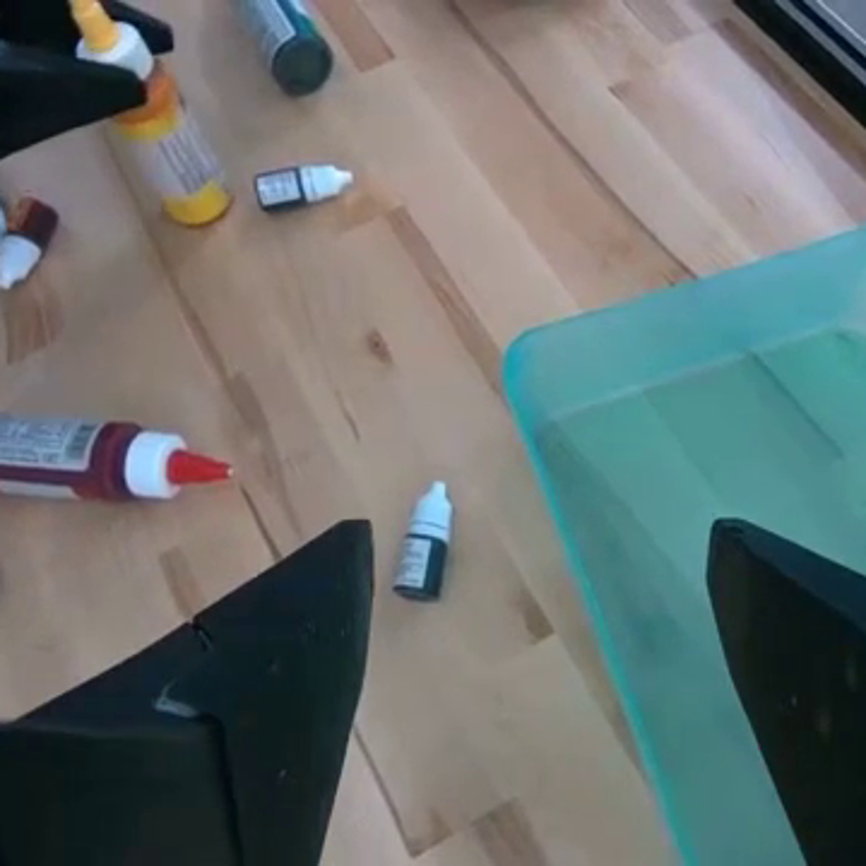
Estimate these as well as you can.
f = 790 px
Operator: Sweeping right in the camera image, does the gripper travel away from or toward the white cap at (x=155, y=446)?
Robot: away from
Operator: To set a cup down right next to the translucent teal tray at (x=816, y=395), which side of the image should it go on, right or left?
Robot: right
